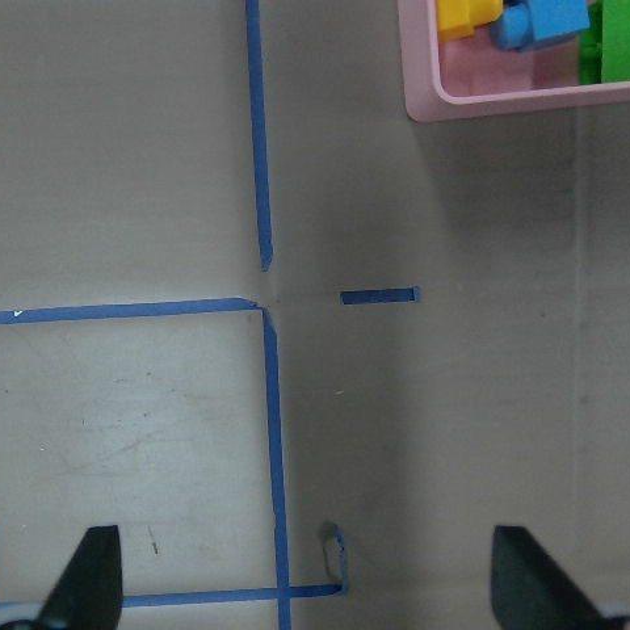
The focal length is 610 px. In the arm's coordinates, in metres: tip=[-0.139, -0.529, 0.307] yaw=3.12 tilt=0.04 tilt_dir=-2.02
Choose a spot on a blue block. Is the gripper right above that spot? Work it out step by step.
Blue block: at (529, 25)
Spot straight below the gripper: (276, 359)
Error right in the picture ≈ 0.177 m
Error up in the picture ≈ 0.233 m
Picture right, in the arm's axes = (cos(yaw), sin(yaw)) = (cos(3.12), sin(3.12)) = (-1.000, 0.022)
Picture up, in the arm's axes = (-sin(yaw), cos(yaw)) = (-0.022, -1.000)
Move = error right × picture right + error up × picture up = 0.177 × (-1.000, 0.022) + 0.233 × (-0.022, -1.000) = (-0.182, -0.229) m
Target = tip + move = (-0.139, -0.529) + (-0.182, -0.229) = (-0.321, -0.758) m
Length of the move = √((-0.182)² + (-0.229)²) = 0.293 m
Lined up (within 0.02 m)? 0.293 ≥ 0.02, so no
